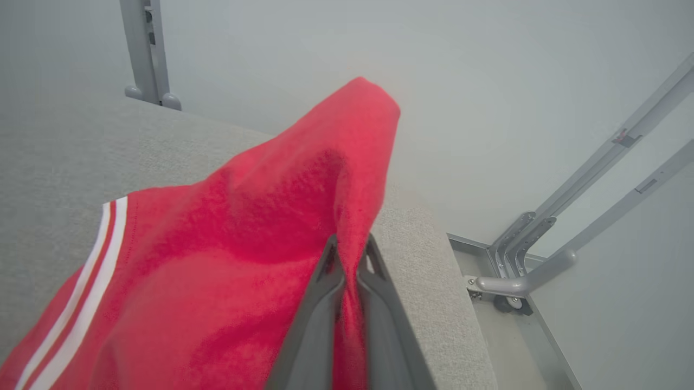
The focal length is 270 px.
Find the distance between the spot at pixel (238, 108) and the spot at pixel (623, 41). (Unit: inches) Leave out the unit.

30.0

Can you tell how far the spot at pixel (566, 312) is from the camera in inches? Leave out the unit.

22.0

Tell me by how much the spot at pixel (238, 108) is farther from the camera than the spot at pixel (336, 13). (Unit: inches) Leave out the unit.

5.2

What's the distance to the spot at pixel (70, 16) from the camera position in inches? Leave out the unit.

18.5

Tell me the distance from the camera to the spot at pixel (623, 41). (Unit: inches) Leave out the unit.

17.6

